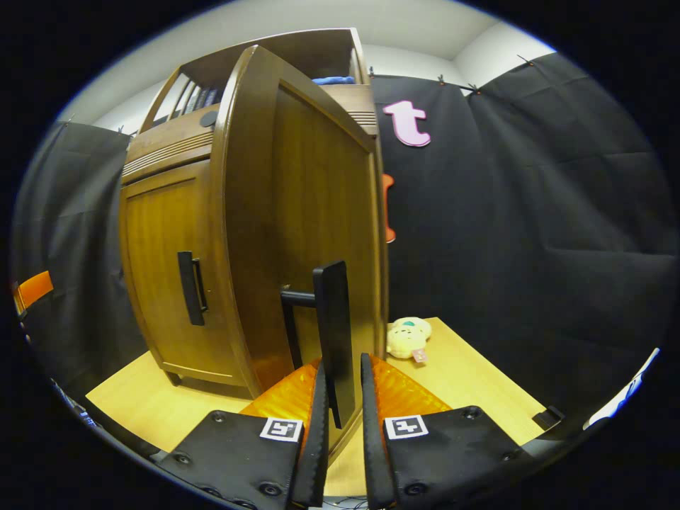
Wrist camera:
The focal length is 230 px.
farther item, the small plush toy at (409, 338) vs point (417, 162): point (417, 162)
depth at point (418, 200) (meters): 0.854
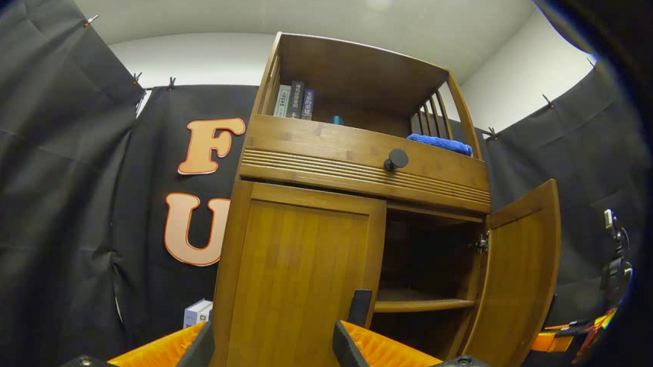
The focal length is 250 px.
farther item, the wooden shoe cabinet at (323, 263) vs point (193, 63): point (193, 63)
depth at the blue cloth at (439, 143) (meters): 0.566
